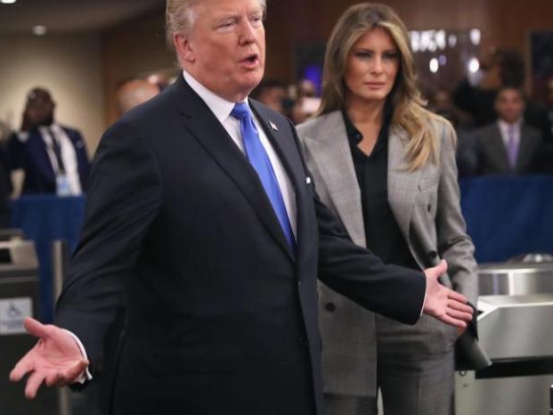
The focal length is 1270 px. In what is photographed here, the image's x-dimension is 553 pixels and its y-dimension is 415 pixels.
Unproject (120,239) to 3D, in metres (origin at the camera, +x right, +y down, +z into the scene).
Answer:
(-0.28, 0.06, 2.26)

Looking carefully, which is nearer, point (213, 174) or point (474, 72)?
point (213, 174)

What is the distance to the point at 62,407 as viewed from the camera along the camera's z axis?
18.0ft

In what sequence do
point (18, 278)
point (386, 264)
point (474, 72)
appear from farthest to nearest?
point (474, 72)
point (18, 278)
point (386, 264)

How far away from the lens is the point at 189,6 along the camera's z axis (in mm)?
2375

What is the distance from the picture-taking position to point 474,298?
314 cm

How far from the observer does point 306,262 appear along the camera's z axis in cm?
244

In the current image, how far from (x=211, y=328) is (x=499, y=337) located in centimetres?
149

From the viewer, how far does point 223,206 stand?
7.68 ft

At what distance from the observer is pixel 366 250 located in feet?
8.98

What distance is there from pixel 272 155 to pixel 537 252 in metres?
5.45

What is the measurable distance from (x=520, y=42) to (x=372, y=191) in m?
9.67

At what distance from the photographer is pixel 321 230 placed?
2690 millimetres

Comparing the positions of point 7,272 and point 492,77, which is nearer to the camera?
point 7,272

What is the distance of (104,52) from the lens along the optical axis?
60.4 ft

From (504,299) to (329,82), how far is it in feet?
2.94

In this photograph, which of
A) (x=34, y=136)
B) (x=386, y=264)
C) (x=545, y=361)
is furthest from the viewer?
(x=34, y=136)

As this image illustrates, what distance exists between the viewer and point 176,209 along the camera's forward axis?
2.32 m

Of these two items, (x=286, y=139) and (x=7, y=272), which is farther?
(x=7, y=272)

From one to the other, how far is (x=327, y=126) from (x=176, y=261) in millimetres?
965

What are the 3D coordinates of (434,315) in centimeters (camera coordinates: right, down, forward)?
(34, 23, 276)

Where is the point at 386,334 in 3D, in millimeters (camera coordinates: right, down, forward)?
(262, 303, 3052)

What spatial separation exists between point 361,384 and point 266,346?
2.34ft
